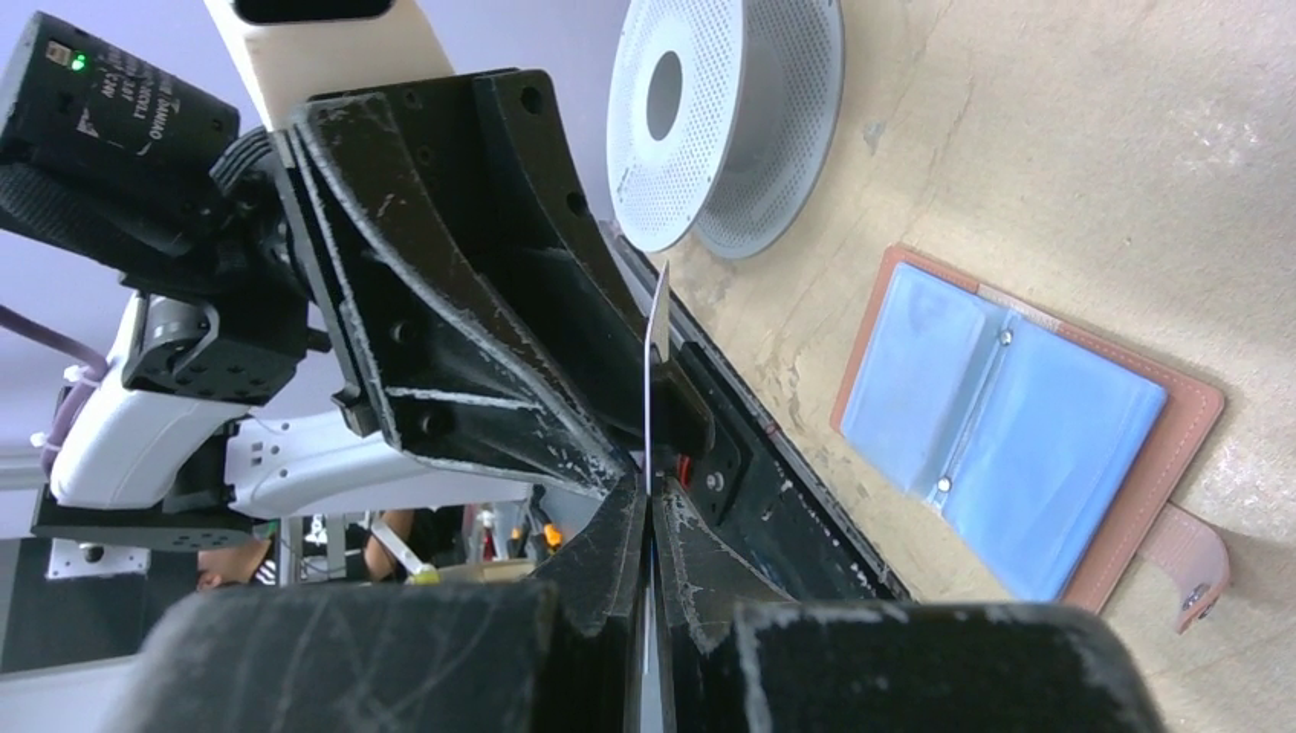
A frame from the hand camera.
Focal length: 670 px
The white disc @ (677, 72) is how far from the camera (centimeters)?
41.6
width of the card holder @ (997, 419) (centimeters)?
12.6
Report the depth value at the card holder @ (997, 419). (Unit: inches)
10.6
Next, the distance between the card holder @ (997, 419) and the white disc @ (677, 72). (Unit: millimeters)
284
